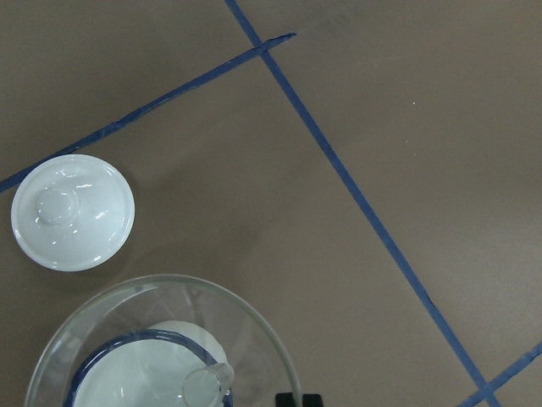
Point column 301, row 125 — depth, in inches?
15.7
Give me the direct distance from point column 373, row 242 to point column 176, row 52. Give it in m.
0.277
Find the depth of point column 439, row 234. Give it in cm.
39.0
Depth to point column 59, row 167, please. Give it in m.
0.360
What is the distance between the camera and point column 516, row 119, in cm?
41.4
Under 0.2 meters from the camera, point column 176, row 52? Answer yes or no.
no
